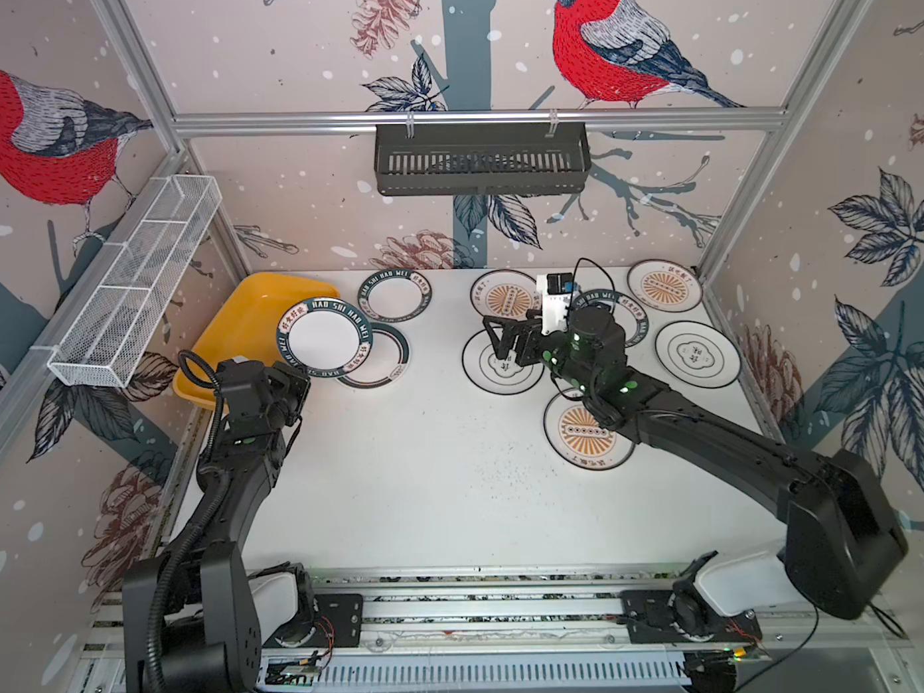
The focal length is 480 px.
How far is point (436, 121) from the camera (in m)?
0.960
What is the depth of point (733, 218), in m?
1.108
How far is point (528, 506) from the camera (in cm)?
86.1
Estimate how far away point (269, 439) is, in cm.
64.8
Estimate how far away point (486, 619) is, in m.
0.757
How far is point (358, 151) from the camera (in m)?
1.018
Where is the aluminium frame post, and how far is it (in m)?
(138, 54), 0.827 m
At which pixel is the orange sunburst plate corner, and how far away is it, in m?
(662, 286), 1.189 m
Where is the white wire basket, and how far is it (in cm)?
(110, 337), 71.6 cm
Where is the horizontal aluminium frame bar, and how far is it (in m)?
(186, 123), 0.942 m
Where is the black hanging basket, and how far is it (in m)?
(485, 158), 1.070 m
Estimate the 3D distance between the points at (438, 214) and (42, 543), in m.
0.903
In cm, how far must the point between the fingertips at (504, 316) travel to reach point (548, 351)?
12.7
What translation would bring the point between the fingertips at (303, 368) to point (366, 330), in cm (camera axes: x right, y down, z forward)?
10.1, -6.8, 7.7
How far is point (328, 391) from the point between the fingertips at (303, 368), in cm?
15.1
